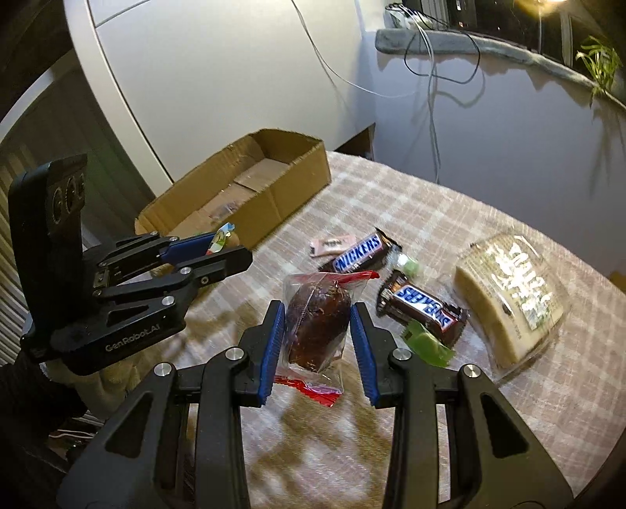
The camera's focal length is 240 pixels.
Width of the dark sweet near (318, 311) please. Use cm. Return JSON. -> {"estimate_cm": 3.0}
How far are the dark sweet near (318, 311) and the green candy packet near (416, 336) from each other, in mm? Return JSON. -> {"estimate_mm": 106}
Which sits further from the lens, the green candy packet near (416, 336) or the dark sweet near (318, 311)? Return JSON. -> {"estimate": "green candy packet"}
